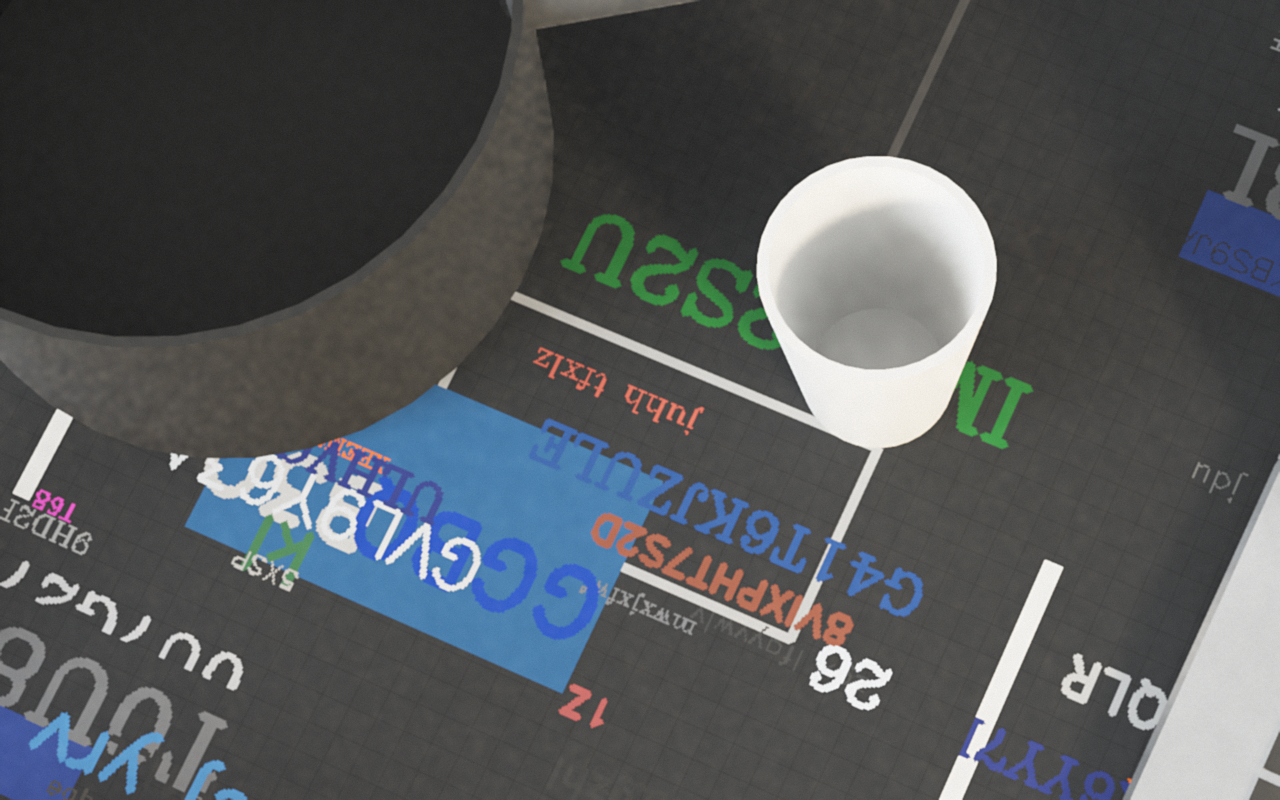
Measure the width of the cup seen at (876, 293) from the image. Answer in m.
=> 0.064
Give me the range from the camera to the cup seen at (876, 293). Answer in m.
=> 0.979
